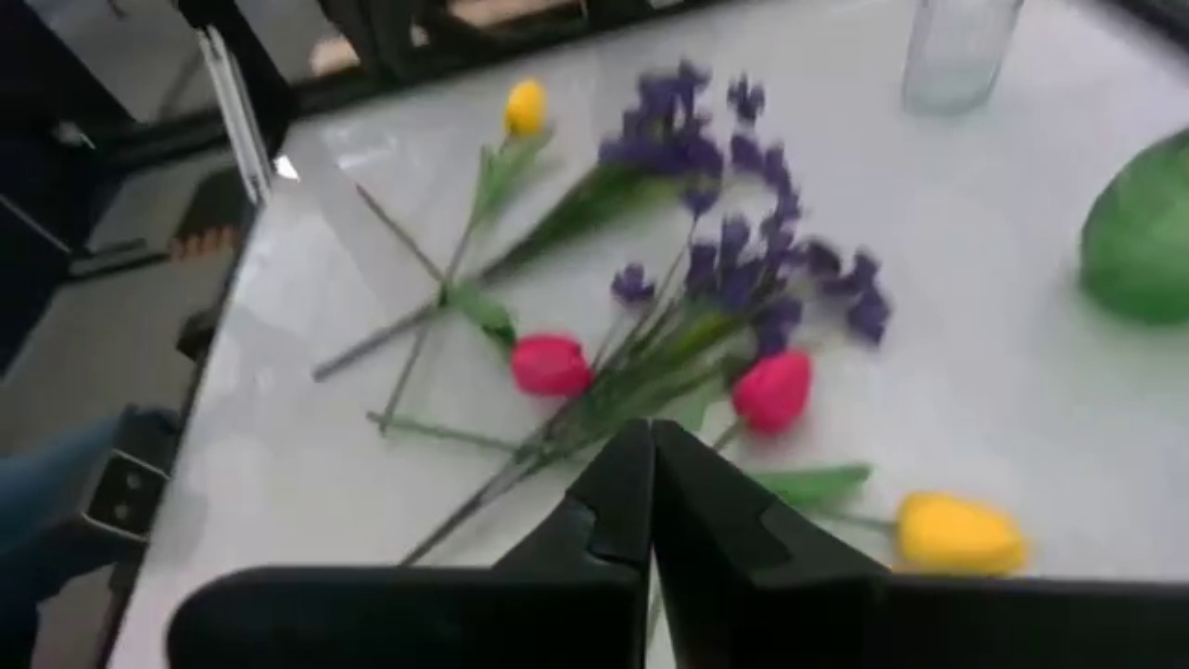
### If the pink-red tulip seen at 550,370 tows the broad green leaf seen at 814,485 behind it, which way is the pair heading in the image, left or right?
left

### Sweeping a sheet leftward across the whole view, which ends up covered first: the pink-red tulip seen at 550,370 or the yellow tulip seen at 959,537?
the yellow tulip

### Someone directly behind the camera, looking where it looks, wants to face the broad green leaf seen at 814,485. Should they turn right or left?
right

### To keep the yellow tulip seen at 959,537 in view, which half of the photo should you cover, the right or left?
left

